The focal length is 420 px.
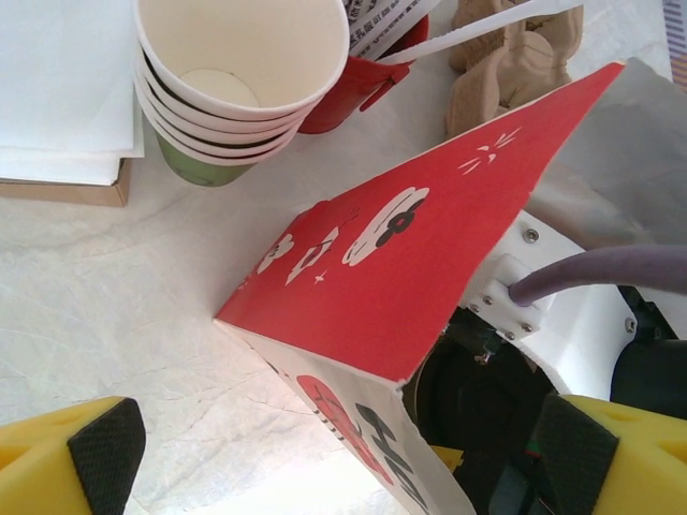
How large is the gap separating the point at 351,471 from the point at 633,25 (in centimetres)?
65.6

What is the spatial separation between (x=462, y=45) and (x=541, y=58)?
0.07 metres

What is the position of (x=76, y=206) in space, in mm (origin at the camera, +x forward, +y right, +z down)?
(290, -181, -36)

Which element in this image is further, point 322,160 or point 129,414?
point 322,160

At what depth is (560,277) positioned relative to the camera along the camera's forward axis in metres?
0.11

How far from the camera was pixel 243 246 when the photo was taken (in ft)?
1.09

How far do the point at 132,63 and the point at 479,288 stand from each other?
0.24 m

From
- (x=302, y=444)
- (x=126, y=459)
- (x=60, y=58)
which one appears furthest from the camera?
(x=302, y=444)

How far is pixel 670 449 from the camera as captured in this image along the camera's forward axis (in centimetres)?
6.8

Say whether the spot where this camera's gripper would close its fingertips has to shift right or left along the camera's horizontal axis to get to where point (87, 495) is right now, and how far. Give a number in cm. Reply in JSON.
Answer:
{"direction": "left", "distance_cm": 4.5}

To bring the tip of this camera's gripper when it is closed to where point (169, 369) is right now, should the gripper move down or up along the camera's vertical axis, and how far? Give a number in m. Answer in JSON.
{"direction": "down", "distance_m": 0.045}

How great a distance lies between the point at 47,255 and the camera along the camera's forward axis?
281mm

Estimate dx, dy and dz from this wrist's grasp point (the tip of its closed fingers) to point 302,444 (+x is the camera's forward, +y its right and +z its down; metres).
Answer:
(0.242, -0.029, 0.113)

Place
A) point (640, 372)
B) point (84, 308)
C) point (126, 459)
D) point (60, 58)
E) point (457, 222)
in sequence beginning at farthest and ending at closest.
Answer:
point (84, 308) → point (60, 58) → point (640, 372) → point (457, 222) → point (126, 459)

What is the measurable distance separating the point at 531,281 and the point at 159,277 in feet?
0.85

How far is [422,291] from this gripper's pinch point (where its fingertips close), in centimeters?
3.5

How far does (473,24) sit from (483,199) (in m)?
0.16

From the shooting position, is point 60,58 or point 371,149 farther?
point 371,149

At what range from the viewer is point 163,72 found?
157 mm

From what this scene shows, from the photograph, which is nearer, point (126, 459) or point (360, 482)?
point (126, 459)

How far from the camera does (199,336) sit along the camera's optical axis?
31.3 centimetres

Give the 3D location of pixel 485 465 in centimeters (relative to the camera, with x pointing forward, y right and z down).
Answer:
(16.2, 5.8, 8.0)

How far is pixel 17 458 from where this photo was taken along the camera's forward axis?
67 millimetres

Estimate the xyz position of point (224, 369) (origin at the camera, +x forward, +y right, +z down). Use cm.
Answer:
(31.8, -8.5, 8.4)

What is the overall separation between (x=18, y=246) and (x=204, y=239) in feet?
0.39

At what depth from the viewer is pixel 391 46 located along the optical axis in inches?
11.98

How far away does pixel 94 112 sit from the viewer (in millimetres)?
242
